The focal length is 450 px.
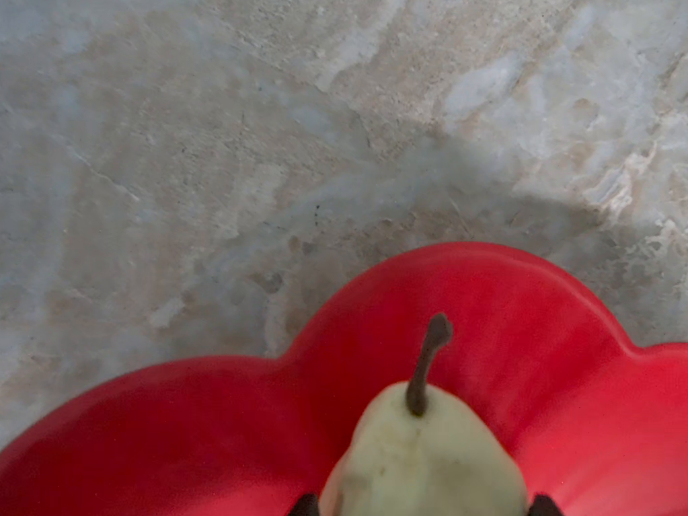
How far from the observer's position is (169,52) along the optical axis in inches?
6.21

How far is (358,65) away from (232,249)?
0.074 metres

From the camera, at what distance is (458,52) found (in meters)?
0.165

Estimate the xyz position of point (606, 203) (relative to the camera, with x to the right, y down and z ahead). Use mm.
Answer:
(103, -20, 162)

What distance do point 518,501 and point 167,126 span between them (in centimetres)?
14.1

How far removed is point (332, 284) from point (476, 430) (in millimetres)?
76

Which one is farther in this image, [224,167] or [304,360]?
[224,167]

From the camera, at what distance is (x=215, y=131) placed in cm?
15.6

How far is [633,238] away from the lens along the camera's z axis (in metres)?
0.161

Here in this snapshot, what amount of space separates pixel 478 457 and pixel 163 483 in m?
0.070

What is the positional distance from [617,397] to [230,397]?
0.101 meters

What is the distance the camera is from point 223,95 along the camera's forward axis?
15.7 centimetres

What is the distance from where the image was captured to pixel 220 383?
9.8 centimetres

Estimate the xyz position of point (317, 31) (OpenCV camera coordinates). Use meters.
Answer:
(-0.008, -0.074, 0.162)

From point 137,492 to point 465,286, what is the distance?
0.270ft

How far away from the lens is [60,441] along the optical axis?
0.094 m

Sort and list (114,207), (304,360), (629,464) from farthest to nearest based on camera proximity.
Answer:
1. (114,207)
2. (629,464)
3. (304,360)

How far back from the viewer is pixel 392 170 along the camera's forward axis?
6.21 inches

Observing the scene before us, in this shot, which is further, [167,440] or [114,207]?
[114,207]

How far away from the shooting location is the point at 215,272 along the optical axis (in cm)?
15.0

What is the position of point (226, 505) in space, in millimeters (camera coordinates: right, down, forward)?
(-29, 59, 122)

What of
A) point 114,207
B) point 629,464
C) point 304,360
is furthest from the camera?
point 114,207

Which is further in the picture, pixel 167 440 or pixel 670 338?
pixel 670 338
